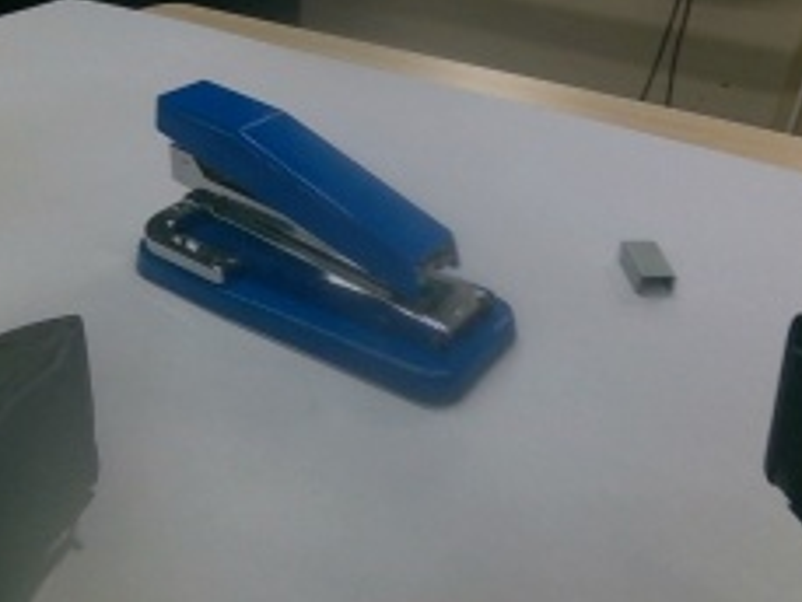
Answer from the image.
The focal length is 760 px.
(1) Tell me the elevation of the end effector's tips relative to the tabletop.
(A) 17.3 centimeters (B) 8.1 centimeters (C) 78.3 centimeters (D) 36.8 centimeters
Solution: B
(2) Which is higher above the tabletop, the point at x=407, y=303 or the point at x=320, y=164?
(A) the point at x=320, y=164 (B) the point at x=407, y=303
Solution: A
